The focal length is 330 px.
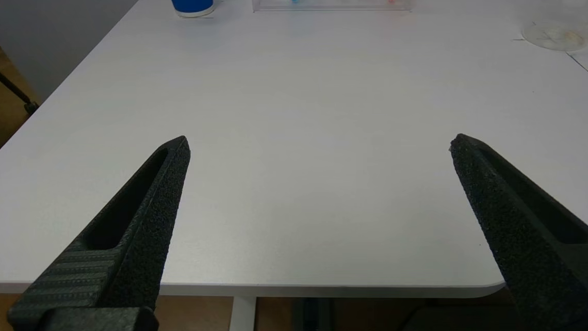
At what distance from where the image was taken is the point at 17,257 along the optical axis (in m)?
0.235

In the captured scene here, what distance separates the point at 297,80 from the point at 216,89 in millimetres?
92

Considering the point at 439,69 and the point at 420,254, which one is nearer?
the point at 420,254

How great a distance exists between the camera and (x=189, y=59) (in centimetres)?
41.8

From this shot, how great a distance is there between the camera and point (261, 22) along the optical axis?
0.489m

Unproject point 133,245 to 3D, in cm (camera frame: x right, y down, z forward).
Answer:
(-3.8, 1.9, 7.9)

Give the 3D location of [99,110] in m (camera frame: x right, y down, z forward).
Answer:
(-0.204, -0.058, 0.348)

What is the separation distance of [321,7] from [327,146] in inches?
12.69

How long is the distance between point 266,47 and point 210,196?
0.248m

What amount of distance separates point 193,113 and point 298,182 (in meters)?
0.142

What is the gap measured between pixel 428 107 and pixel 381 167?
0.105 meters

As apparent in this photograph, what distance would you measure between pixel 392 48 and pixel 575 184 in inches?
9.99

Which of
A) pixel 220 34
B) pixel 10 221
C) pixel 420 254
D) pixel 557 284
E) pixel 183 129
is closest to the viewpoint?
pixel 557 284

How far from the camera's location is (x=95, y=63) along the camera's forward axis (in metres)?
0.417

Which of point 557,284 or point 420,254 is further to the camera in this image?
point 420,254

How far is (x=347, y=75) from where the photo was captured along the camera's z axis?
384 millimetres

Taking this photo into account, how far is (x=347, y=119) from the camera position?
329mm

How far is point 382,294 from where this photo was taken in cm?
22.0

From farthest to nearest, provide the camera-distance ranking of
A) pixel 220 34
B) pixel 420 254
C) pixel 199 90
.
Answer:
pixel 220 34, pixel 199 90, pixel 420 254

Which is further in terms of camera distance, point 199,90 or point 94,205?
point 199,90

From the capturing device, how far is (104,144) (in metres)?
0.311

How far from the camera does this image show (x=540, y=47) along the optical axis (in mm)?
424

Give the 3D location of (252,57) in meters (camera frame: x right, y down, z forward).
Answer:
(-0.052, -0.137, 0.417)
